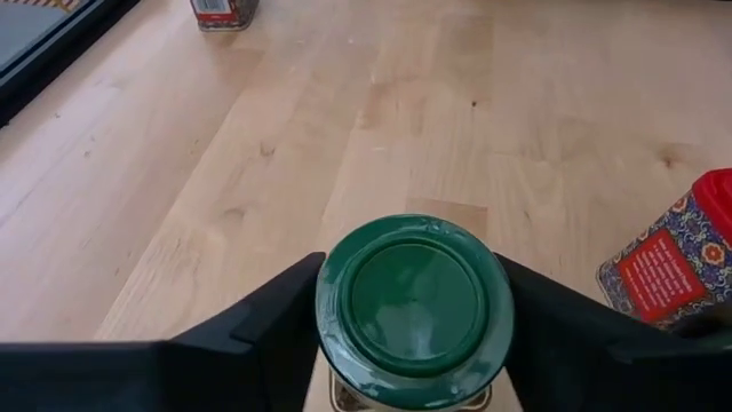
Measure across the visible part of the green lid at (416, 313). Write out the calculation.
True span ≈ 4.3 cm
Edges: (315, 313), (515, 313)
Span in pixels = 515 - 315 = 200 px
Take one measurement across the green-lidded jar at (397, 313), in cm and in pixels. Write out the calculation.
True span ≈ 4.2 cm
Edges: (316, 313), (514, 313)
Span in pixels = 514 - 316 = 198 px
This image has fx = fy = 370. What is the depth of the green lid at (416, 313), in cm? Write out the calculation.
Distance = focal length * true span / span in pixels = 370 * 4.3 / 200 = 8.0 cm
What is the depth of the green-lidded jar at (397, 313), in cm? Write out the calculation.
Distance = focal length * true span / span in pixels = 370 * 4.2 / 198 = 7.8 cm
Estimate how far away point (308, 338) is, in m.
0.08
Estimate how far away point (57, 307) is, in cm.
19.0
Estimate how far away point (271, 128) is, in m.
0.26
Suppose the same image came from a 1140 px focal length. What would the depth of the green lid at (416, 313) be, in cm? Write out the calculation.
Distance = focal length * true span / span in pixels = 1140 * 4.3 / 200 = 24.5 cm
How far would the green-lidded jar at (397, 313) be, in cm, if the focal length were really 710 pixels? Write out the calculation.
Distance = focal length * true span / span in pixels = 710 * 4.2 / 198 = 15.1 cm
